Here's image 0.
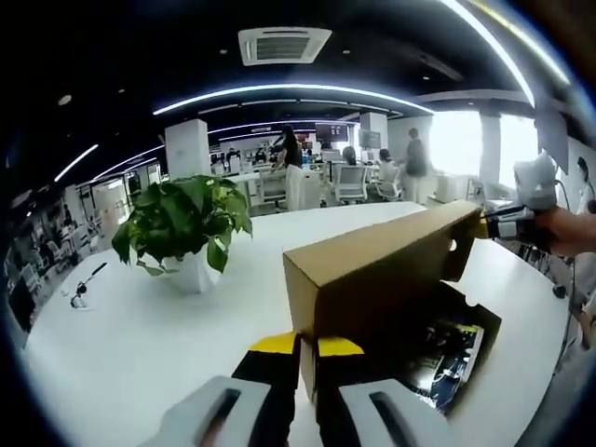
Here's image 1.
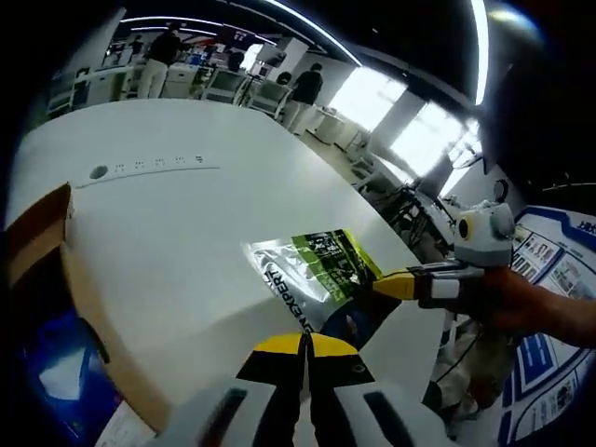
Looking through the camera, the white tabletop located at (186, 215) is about 0.23 m away.
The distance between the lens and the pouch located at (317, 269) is 0.18 m.
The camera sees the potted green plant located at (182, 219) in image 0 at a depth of 0.30 m.
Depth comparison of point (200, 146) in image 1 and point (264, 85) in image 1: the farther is point (264, 85) in image 1.
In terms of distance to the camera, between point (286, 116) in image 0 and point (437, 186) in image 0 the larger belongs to point (286, 116) in image 0.
